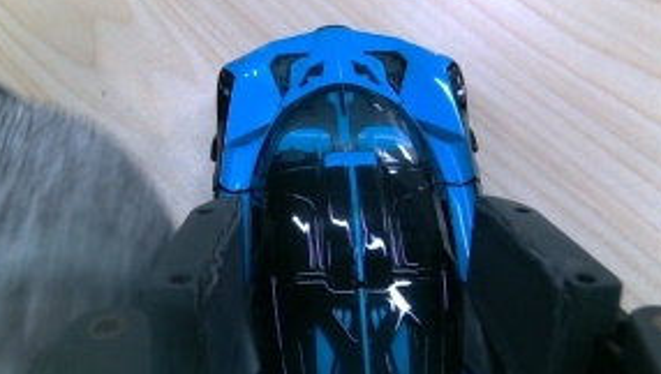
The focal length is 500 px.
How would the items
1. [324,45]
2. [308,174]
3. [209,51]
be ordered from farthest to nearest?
[209,51], [324,45], [308,174]

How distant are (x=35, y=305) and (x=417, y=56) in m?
0.105

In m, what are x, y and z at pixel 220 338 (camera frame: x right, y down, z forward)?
(-0.017, 0.023, 0.075)

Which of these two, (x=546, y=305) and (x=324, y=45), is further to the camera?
(x=324, y=45)

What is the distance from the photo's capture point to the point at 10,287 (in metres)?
0.089

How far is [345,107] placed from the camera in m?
0.113

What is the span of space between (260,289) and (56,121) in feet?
0.182

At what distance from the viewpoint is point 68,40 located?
178 millimetres

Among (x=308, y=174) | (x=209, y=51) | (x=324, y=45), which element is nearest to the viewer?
(x=308, y=174)

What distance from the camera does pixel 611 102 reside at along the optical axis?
162 mm

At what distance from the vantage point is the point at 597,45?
0.174 metres

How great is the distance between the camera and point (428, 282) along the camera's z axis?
0.083m

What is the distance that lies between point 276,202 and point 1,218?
0.173ft

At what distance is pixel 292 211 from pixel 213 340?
2.8 cm

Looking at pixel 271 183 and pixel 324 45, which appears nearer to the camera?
pixel 271 183

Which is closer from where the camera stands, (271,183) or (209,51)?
(271,183)

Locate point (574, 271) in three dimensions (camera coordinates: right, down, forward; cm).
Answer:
(3.3, 1.1, 6.9)

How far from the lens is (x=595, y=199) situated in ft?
0.475

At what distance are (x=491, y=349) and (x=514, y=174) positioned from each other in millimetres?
77

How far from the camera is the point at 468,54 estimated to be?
0.173 m

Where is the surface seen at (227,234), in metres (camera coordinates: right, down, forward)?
(-0.017, 0.008, 0.082)

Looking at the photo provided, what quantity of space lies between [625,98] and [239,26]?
0.429ft

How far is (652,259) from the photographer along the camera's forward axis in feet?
0.445
